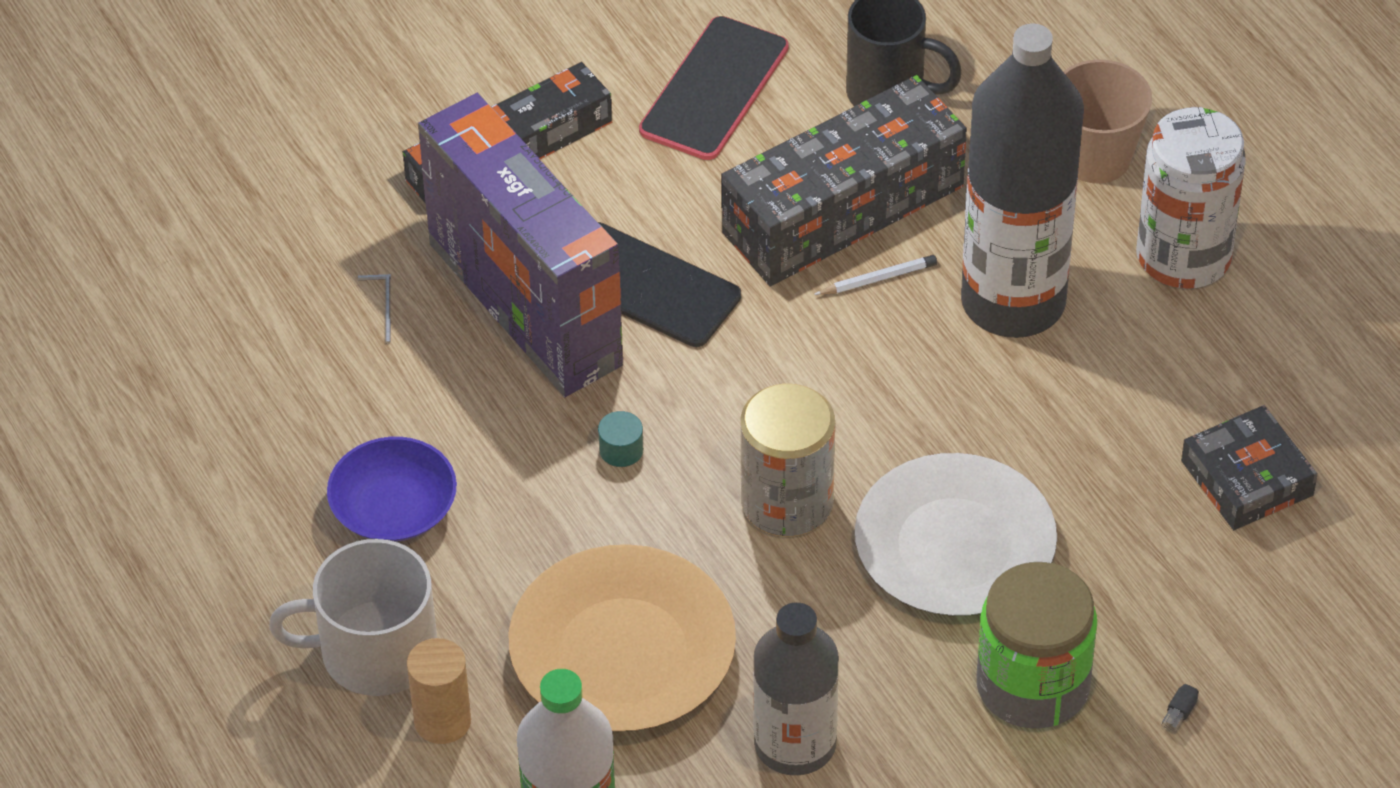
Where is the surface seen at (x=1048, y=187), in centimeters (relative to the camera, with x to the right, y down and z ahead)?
(27.5, -16.3, 315.7)

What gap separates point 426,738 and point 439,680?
0.08 m

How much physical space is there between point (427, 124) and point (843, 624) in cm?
53.6

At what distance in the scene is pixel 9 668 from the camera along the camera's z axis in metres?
3.10

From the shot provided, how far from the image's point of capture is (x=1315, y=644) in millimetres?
3101

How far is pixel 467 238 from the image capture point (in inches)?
129.13

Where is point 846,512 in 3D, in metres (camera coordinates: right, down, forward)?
(0.117, 0.095, 3.187)

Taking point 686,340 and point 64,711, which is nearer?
point 64,711

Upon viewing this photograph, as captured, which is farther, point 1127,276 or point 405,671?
point 1127,276

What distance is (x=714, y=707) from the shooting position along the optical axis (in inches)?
120.93

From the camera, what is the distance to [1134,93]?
3.39 m

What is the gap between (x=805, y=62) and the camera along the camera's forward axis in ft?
11.47

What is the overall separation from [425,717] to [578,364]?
0.36 meters

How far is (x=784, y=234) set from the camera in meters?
3.29

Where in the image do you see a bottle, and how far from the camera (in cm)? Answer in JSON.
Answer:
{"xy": [1021, 191], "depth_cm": 315.6}

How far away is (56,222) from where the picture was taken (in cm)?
339.0

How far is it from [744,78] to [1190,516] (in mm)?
590
